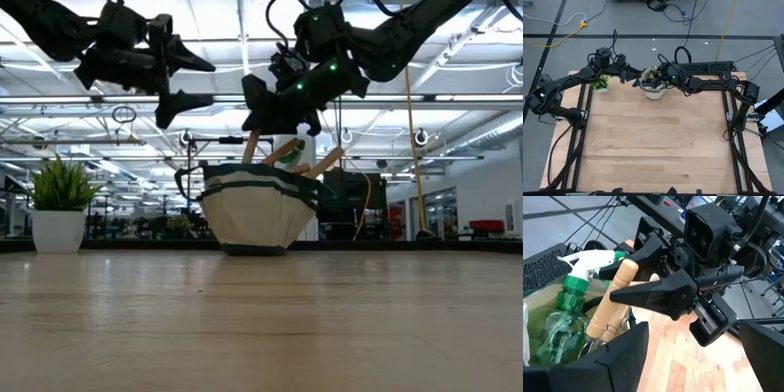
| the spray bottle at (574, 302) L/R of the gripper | Left. |
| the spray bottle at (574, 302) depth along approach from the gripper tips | 11.3 cm. |
